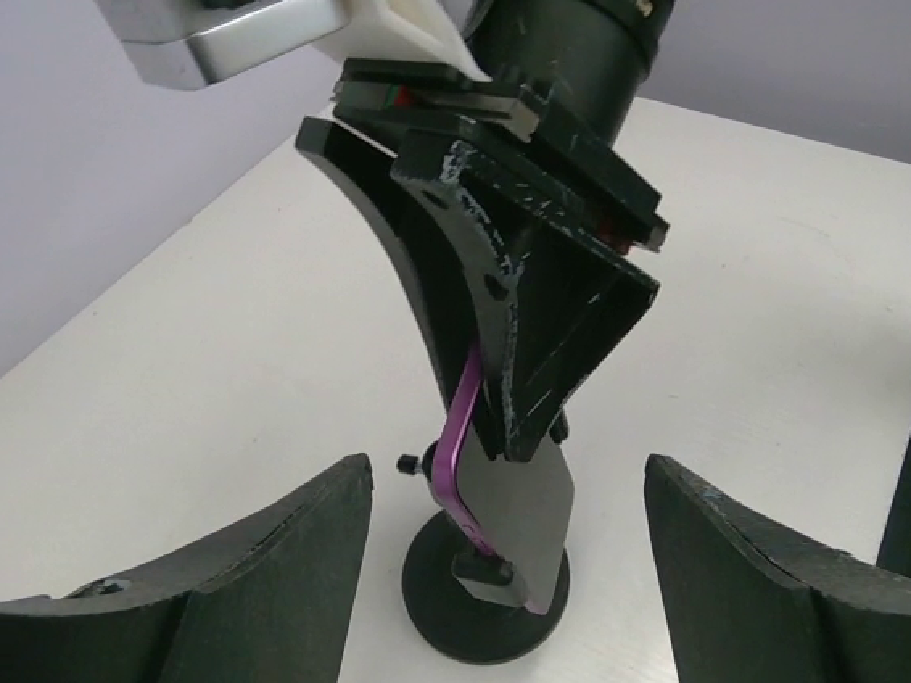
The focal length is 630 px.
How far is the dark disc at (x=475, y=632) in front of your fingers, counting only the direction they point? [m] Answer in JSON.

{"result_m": 0.057}

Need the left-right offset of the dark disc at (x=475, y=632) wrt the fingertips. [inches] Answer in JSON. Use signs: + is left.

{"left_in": 0.9}

